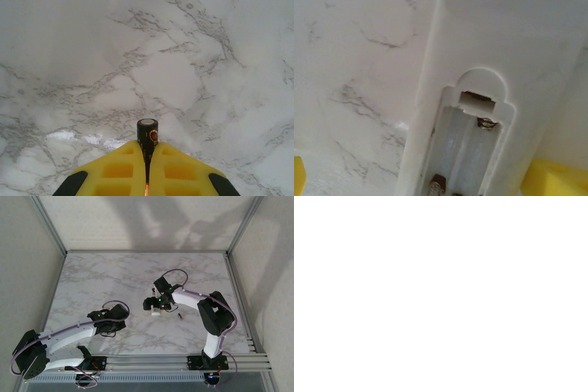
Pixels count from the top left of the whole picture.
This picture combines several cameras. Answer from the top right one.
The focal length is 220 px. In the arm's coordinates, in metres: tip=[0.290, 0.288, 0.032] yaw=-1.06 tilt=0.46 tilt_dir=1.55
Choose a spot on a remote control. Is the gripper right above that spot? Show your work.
Remote control: at (499, 32)
Where the gripper would land: (411, 168)
Error right in the picture ≈ 0.031 m
Error up in the picture ≈ 0.056 m
Picture right, in the arm's axes = (cos(yaw), sin(yaw)) = (cos(-1.06), sin(-1.06)) = (0.489, -0.872)
Picture up, in the arm's axes = (-sin(yaw), cos(yaw)) = (0.872, 0.489)
Move = error right * picture right + error up * picture up = 0.031 * (0.489, -0.872) + 0.056 * (0.872, 0.489) = (0.064, 0.000) m
Goal = tip + move = (0.290, 0.288) + (0.064, 0.000) = (0.354, 0.288) m
Distance to move = sqrt(0.064^2 + 0.000^2) = 0.064 m
Lined up (within 0.02 m)? 0.064 >= 0.02, so no
